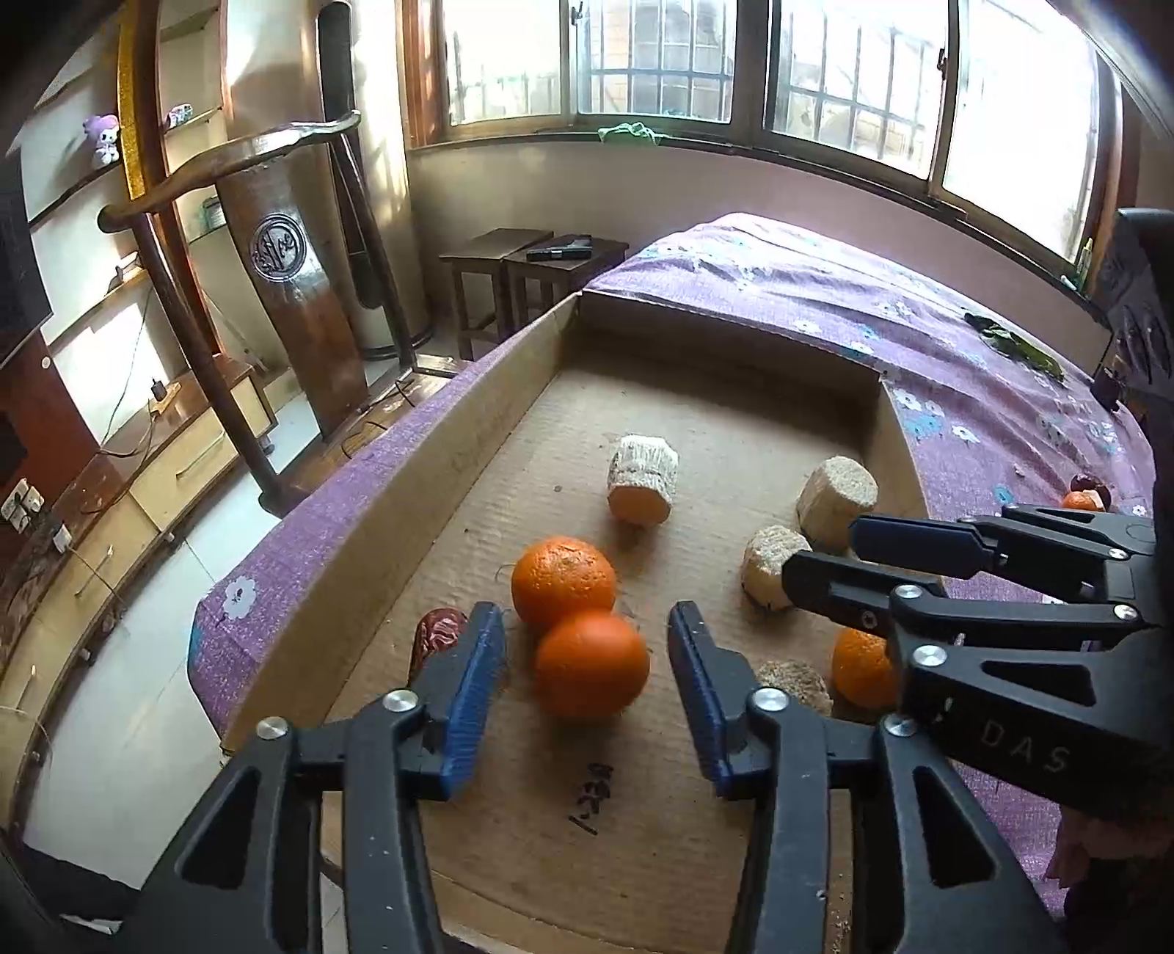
Input: Can I get the width of the pale cut chunk seen at (642,475) (centimeters)? Just the number.
Output: 3
Input: Compute the depth of the pale cut chunk seen at (642,475) in camera coordinates. Give it in centimeters. Just the number.
Output: 17
Input: Tell me the distance from the viewpoint to the brown cardboard tray seen at (752,405). Give it in centimeters. Just the number.
Output: 25
